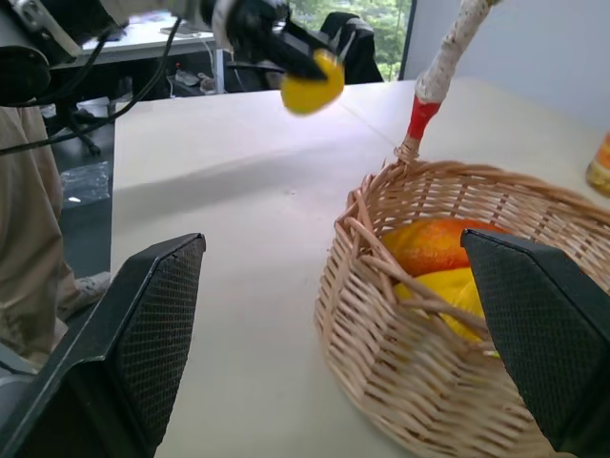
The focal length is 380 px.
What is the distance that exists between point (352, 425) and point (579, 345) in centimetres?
19.1

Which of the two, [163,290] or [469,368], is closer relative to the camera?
[163,290]

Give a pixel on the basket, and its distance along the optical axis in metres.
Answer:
(429, 373), 0.172 metres

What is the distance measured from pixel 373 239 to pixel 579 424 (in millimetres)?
132

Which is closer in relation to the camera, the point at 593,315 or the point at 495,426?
the point at 593,315

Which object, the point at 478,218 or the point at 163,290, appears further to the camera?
the point at 478,218

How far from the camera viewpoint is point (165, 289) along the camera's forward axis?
0.074 m

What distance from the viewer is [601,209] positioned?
23.9 cm

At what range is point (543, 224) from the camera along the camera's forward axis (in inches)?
10.92

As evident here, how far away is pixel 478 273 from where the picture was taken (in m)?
0.096

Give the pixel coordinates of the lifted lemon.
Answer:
(313, 89)

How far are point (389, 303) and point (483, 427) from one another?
7.2cm

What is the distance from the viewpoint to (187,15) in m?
0.327

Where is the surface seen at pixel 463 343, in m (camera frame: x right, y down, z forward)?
(0.069, 0.048, 0.157)

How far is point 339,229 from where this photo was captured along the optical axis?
0.707ft

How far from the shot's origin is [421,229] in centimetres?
28.8

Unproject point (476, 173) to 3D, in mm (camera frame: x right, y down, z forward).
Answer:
(132, -42, 281)

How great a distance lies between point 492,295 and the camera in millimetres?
88

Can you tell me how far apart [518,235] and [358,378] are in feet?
0.592
